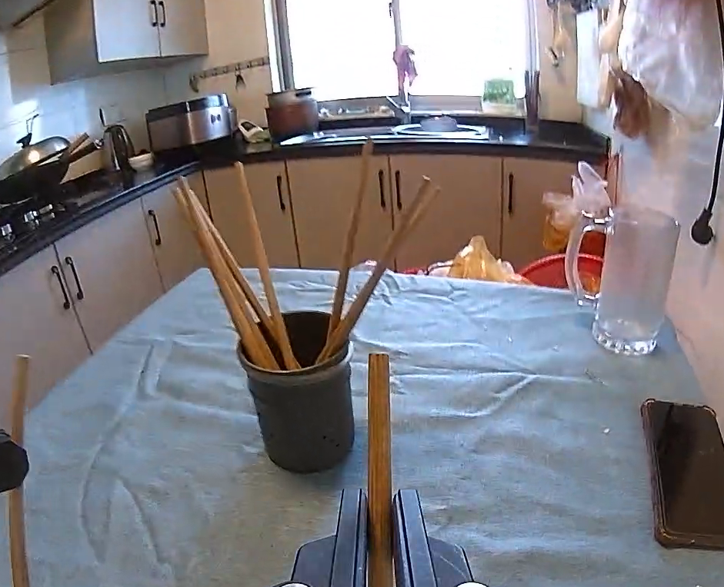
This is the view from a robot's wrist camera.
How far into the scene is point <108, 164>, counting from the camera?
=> 1.77 meters.
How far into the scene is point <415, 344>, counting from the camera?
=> 0.50 meters.
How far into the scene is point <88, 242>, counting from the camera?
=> 1.20 meters.
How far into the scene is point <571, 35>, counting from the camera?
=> 1.50 meters.
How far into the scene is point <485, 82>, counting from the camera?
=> 1.83 meters.
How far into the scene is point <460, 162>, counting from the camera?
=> 1.46 meters.
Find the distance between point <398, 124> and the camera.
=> 1.87 meters.
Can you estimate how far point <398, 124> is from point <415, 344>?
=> 1.57 meters.
